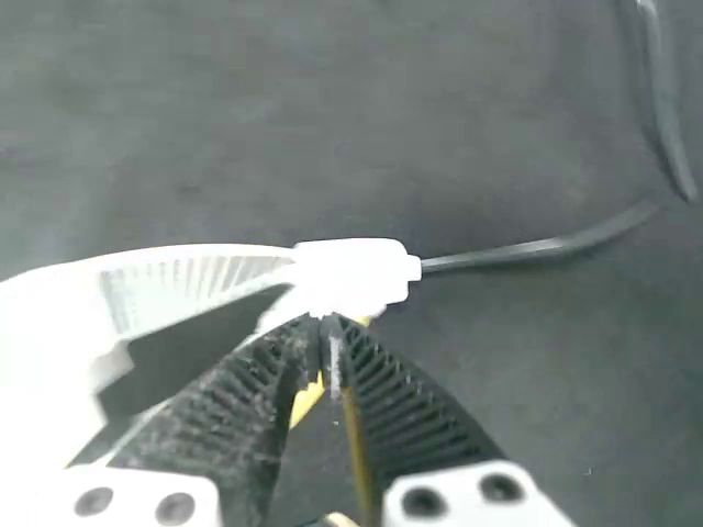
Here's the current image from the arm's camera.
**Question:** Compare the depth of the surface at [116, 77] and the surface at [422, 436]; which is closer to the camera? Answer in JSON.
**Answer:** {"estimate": "surface at [422, 436]"}

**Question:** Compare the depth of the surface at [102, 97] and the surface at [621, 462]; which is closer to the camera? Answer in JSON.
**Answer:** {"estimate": "surface at [102, 97]"}

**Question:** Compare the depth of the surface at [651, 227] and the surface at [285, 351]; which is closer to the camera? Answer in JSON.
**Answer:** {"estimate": "surface at [285, 351]"}

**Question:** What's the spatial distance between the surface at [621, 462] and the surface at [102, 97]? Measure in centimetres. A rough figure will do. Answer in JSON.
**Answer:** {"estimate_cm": 33}

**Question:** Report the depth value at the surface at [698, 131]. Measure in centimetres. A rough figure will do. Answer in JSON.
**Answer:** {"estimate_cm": 23}

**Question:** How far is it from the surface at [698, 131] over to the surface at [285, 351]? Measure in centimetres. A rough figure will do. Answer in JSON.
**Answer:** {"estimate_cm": 23}

